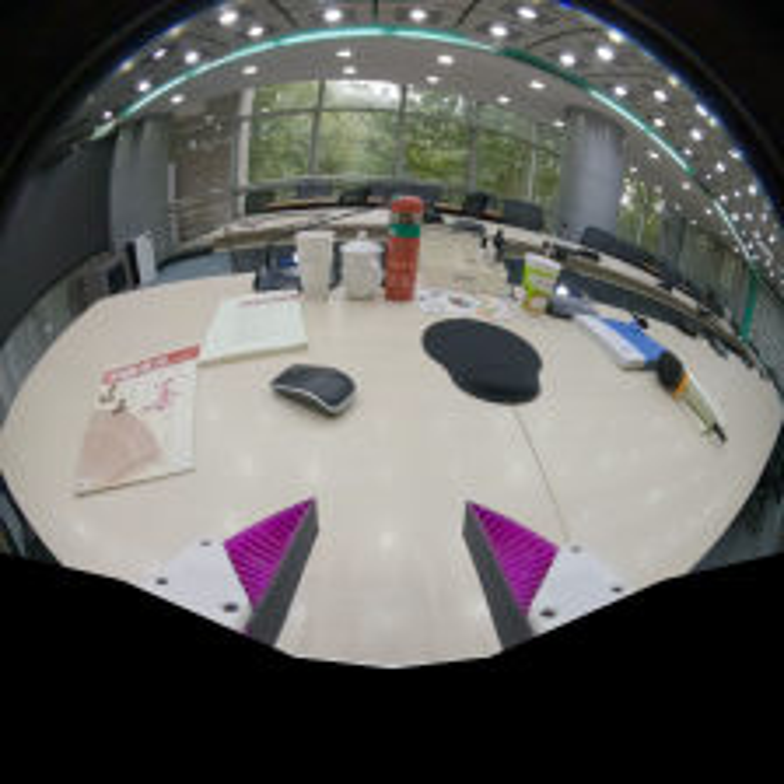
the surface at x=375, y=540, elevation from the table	0 millimeters
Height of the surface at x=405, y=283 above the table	43 millimeters
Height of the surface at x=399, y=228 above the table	158 millimeters
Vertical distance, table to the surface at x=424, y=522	0 millimeters
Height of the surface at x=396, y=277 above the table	55 millimeters
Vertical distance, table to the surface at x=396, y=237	139 millimeters
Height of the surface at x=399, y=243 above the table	127 millimeters
